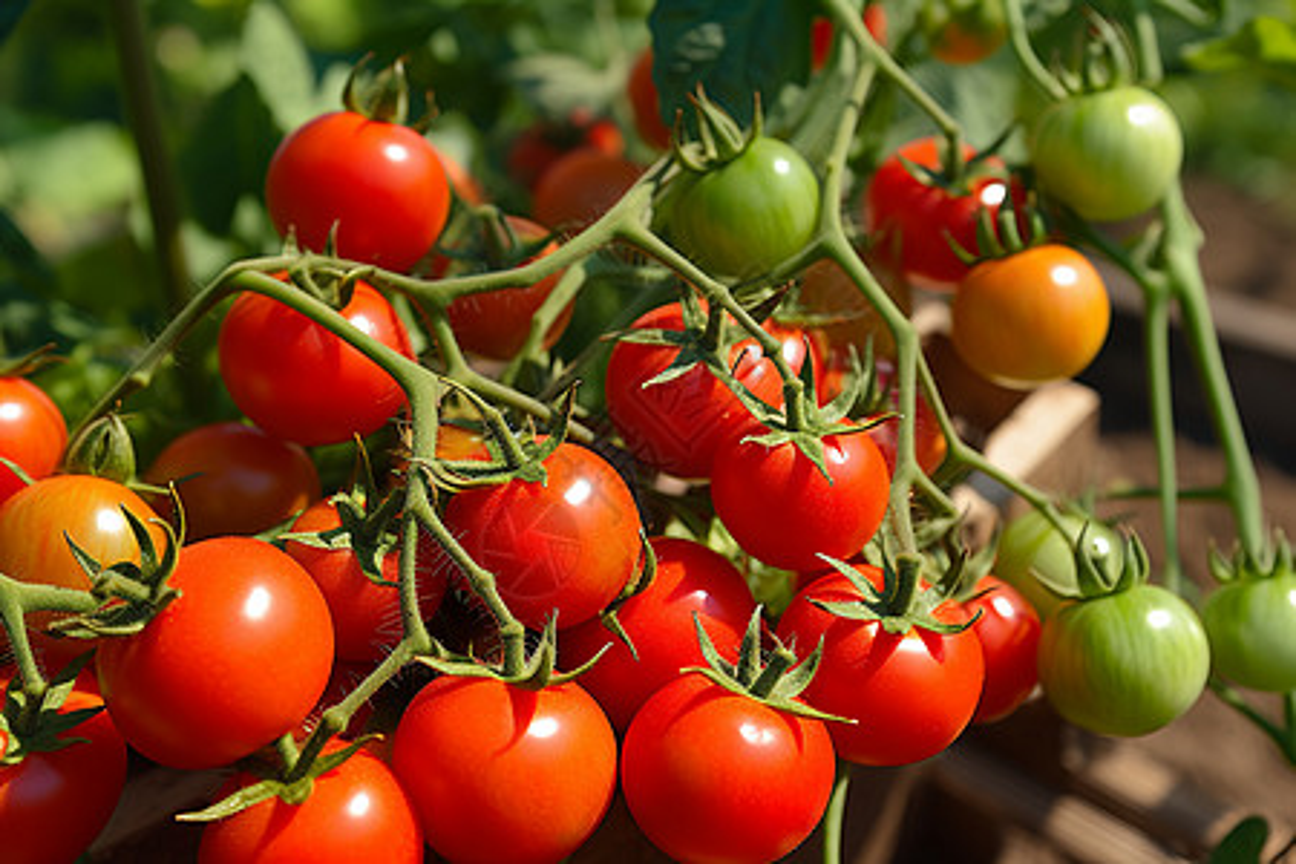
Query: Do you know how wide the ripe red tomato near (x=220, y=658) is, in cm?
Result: Approx. 3.4 cm
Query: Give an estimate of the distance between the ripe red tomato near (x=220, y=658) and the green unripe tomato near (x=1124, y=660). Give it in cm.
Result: Approx. 15.7 cm
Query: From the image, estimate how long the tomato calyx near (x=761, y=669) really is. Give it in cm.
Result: Approx. 2.6 cm
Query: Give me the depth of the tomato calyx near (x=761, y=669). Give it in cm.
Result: Approx. 28.8 cm
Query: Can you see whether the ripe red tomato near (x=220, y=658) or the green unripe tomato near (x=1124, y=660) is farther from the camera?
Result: The green unripe tomato
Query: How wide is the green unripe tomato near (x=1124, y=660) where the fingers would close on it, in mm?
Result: Approx. 30 mm
